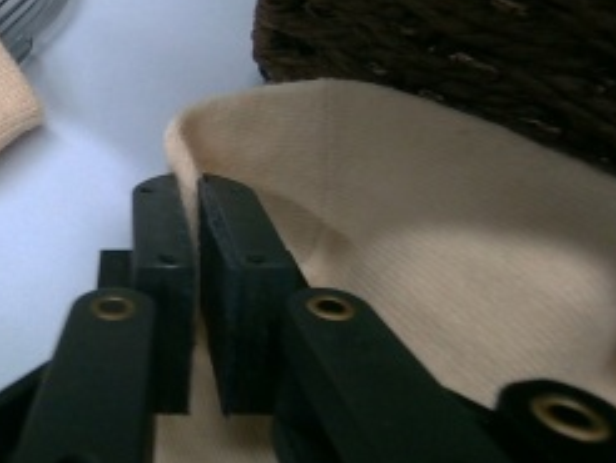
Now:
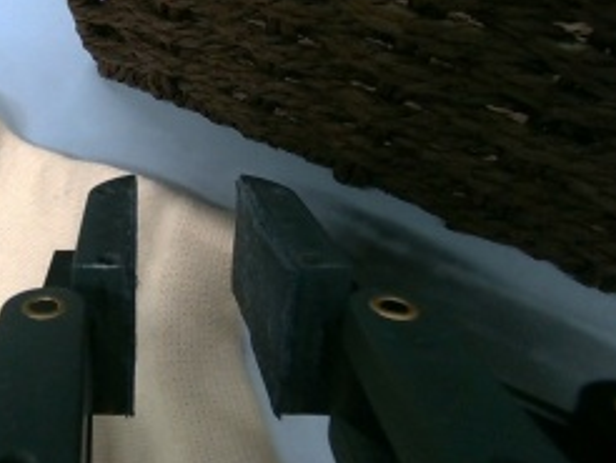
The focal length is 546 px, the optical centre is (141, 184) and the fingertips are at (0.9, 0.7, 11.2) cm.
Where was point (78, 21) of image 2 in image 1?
[266, 28]
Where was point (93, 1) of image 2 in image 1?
[299, 8]
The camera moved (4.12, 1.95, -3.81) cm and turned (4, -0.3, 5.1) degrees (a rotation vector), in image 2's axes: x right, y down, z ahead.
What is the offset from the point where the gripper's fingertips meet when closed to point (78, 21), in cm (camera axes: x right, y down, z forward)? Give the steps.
Same point in image 1: (266, 28)
Lens distortion: small
Corrected for the turn = (266, 28) rotated by (-4, 0.3, -5.1) degrees = (254, 58)
Parallax in x = 254 - 78 = 176 px
Pixels from centre = 254 - 141 = 113 px
Depth = (focal length · move right - pixels from centre · move ahead) / parallax = (546 · 4.12 - 113 · (-3.81)) / 176 = (2249.52 - (-430.53)) / 176 = 2680.05 / 176 = 15.2 cm
Right of the camera = (x - centre x) · depth / focal length = (78 - 141) · 15.2 / 546 = -1.8 cm
Down from the camera = (y - centre y) · depth / focal length = (21 - 184) · 15.2 / 546 = -4.5 cm
Offset = (right, down, depth) - fingertips = (-1.8, -4.5, 15.2) - (0.9, 0.7, 11.2) = (-2.7, -5.2, 4.0) cm
Between the fingers? no
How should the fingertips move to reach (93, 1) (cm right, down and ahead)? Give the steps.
Same point in image 1: (299, 8)
Lens distortion: small
Corrected for the turn = (299, 8) rotated by (-4, 0.3, -5.1) degrees = (285, 36)
Parallax in x = 285 - 93 = 192 px
Pixels from centre = 285 - 141 = 144 px
Depth = (focal length · move right - pixels from centre · move ahead) / parallax = (546 · 4.12 - 144 · (-3.81)) / 192 = (2249.52 - (-548.64)) / 192 = 2798.16 / 192 = 14.6 cm
Right of the camera = (x - centre x) · depth / focal length = (93 - 141) · 14.6 / 546 = -1.3 cm
Down from the camera = (y - centre y) · depth / focal length = (1 - 184) · 14.6 / 546 = -4.9 cm
Offset = (right, down, depth) - fingertips = (-1.3, -4.9, 14.6) - (0.9, 0.7, 11.2) = (-2.2, -5.6, 3.4) cm
Between the fingers? no
